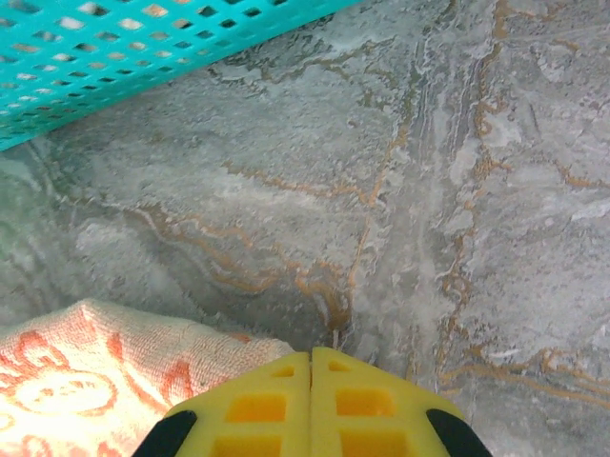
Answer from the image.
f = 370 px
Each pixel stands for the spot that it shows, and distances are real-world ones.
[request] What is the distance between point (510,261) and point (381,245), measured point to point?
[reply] 0.046 m
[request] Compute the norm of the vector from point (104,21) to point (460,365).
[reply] 0.168 m
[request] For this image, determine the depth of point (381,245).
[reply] 0.149 m
